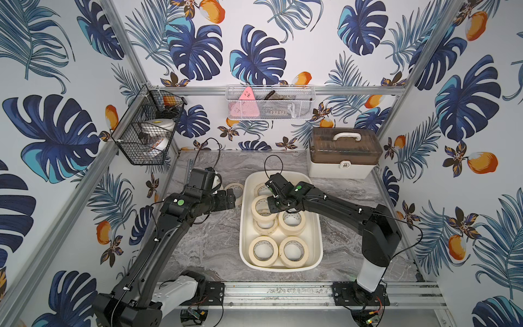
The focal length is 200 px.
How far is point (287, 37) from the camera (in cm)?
79.3
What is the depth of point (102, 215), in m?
0.693
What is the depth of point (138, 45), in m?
0.814
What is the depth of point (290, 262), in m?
0.767
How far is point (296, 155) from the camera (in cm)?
121.8
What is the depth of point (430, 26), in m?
0.771
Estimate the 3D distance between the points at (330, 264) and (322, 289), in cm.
10.5
